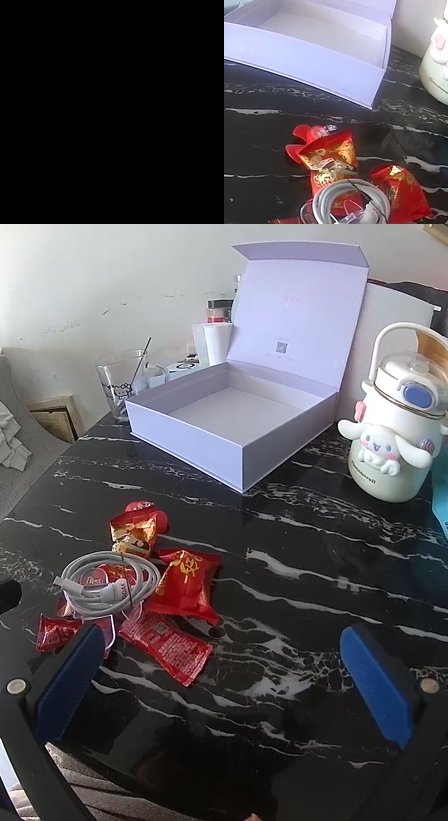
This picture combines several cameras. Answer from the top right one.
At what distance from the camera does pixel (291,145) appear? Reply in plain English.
The distance between the lens and pixel (291,145) is 23.8 centimeters.
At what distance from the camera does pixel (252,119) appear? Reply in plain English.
The distance between the lens and pixel (252,119) is 26.0 centimeters.
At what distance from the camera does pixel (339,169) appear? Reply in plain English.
The distance between the lens and pixel (339,169) is 20.8 centimeters.
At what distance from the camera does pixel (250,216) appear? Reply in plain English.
The distance between the lens and pixel (250,216) is 18.3 centimeters.
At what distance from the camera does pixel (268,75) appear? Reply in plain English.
The distance between the lens and pixel (268,75) is 32.4 centimeters.
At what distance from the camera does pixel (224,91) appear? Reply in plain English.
The distance between the lens and pixel (224,91) is 28.2 centimeters.
